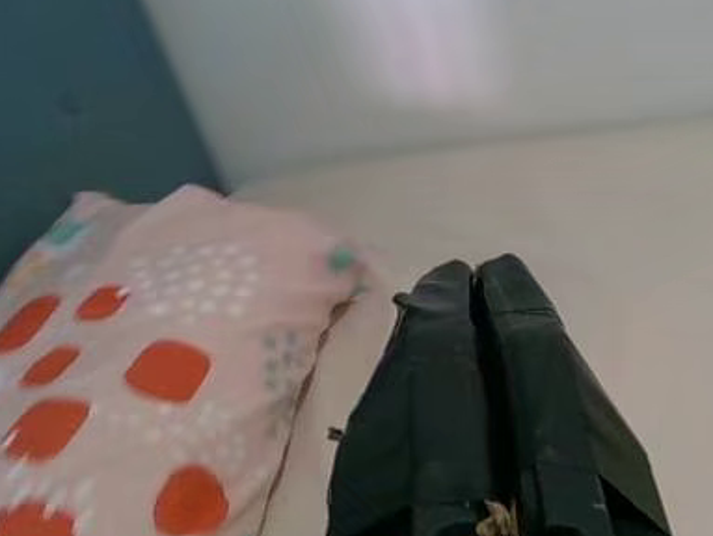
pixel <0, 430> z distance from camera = 58 cm
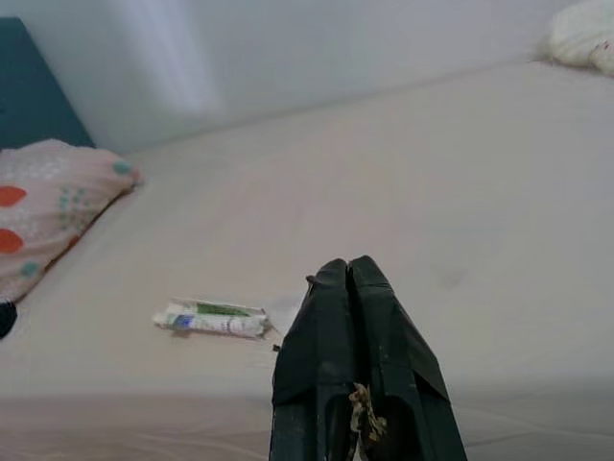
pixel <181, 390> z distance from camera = 37 cm
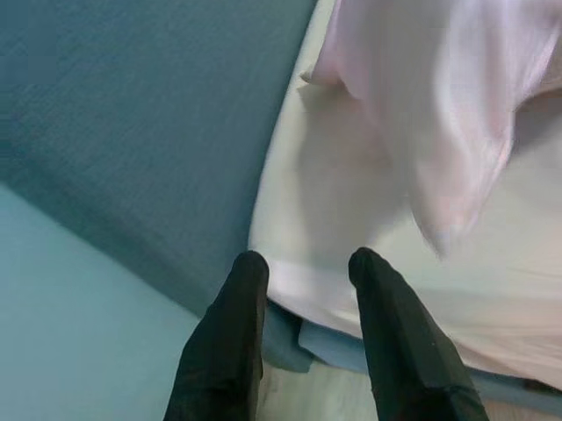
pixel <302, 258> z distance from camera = 31 cm
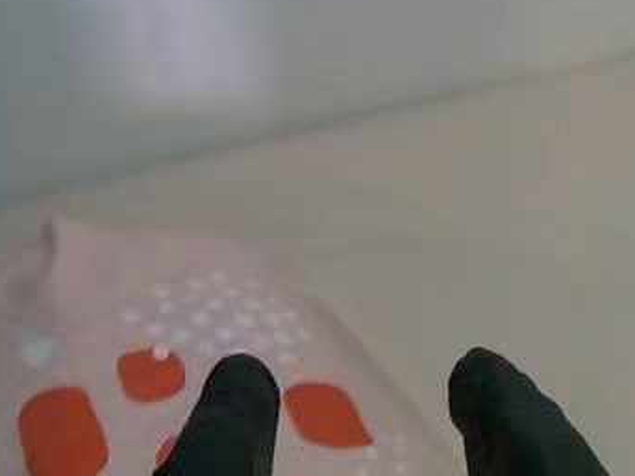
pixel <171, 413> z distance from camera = 44 cm
